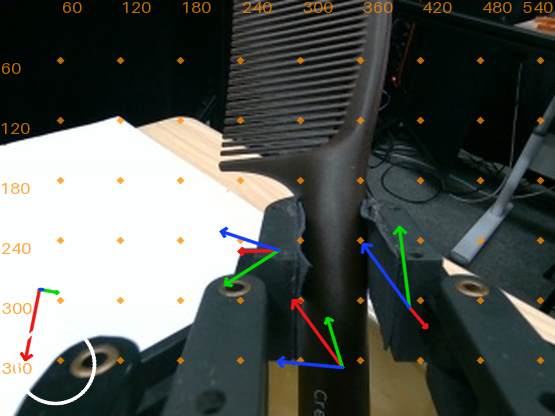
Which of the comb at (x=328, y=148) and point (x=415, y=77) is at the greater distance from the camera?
point (x=415, y=77)

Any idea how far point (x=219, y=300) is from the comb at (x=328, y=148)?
4.9 cm

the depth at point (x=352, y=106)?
9.7 cm

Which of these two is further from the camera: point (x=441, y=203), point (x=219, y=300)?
point (x=441, y=203)

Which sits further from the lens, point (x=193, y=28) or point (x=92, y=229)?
point (x=193, y=28)

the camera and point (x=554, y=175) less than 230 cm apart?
yes

